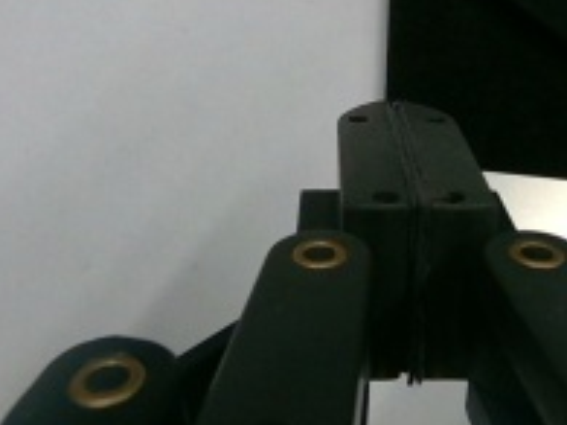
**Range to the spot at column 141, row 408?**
6.1 cm

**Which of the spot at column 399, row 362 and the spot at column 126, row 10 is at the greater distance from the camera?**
the spot at column 126, row 10

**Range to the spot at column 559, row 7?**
18.8 cm

